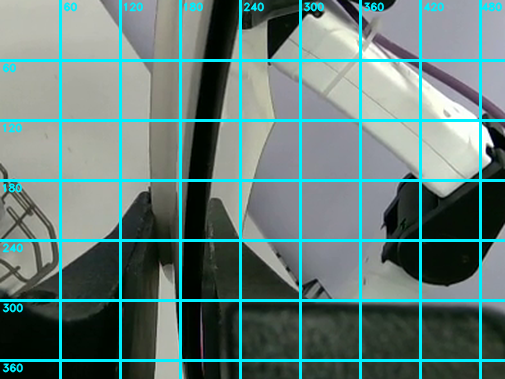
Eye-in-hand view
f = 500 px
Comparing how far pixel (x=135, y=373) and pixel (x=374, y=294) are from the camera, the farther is pixel (x=374, y=294).
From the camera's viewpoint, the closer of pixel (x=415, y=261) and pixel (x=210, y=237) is pixel (x=210, y=237).
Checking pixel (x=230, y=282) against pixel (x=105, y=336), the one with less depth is pixel (x=105, y=336).
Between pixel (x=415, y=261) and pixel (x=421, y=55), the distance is 40.8 centimetres.
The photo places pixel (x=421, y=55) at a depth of 74.2 centimetres.
